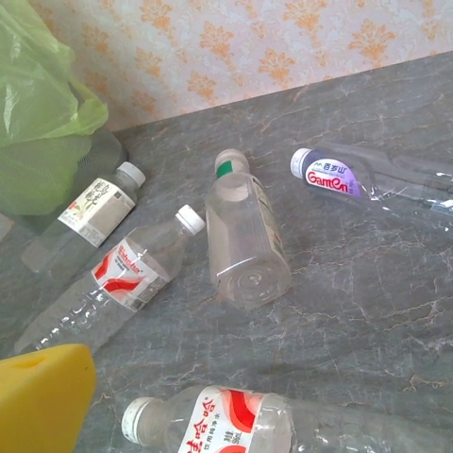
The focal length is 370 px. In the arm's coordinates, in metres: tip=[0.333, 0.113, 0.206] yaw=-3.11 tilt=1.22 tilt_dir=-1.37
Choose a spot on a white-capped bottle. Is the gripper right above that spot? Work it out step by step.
White-capped bottle: pixel (142, 263)
Spot straight below the gripper: below the picture
Error right in the picture ≈ -0.210 m
Error up in the picture ≈ 0.182 m
Picture right, in the arm's axes = (cos(yaw), sin(yaw)) = (cos(-3.11), sin(-3.11)) = (-1.000, -0.032)
Picture up, in the arm's axes = (-sin(yaw), cos(yaw)) = (0.032, -1.000)
Move = error right · picture right + error up · picture up = -0.210 · (-1.000, -0.032) + 0.182 · (0.032, -1.000) = (0.216, -0.175) m
Target = tip + move = (0.333, 0.113) + (0.216, -0.175) = (0.549, -0.062) m
Distance to move = √(0.216² + (-0.175)²) = 0.278 m
Lined up (within 0.02 m)? 0.278 ≥ 0.02, so no
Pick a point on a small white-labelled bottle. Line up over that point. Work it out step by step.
Small white-labelled bottle: pixel (249, 269)
Spot straight below the gripper: below the picture
Error right in the picture ≈ -0.085 m
Error up in the picture ≈ 0.137 m
Picture right, in the arm's axes = (cos(yaw), sin(yaw)) = (cos(-3.11), sin(-3.11)) = (-1.000, -0.032)
Picture up, in the arm's axes = (-sin(yaw), cos(yaw)) = (0.032, -1.000)
Move = error right · picture right + error up · picture up = -0.085 · (-1.000, -0.032) + 0.137 · (0.032, -1.000) = (0.089, -0.134) m
Target = tip + move = (0.333, 0.113) + (0.089, -0.134) = (0.422, -0.021) m
Distance to move = √(0.089² + (-0.134)²) = 0.161 m
Already lined up (within 0.02 m)? 0.161 ≥ 0.02, so no
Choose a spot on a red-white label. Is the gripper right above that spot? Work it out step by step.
Red-white label: pixel (127, 278)
Spot straight below the gripper: below the picture
Error right in the picture ≈ -0.226 m
Error up in the picture ≈ 0.168 m
Picture right, in the arm's axes = (cos(yaw), sin(yaw)) = (cos(-3.11), sin(-3.11)) = (-1.000, -0.032)
Picture up, in the arm's axes = (-sin(yaw), cos(yaw)) = (0.032, -1.000)
Move = error right · picture right + error up · picture up = -0.226 · (-1.000, -0.032) + 0.168 · (0.032, -1.000) = (0.231, -0.161) m
Target = tip + move = (0.333, 0.113) + (0.231, -0.161) = (0.564, -0.048) m
Distance to move = √(0.231² + (-0.161)²) = 0.282 m
Lined up (within 0.02 m)? 0.282 ≥ 0.02, so no
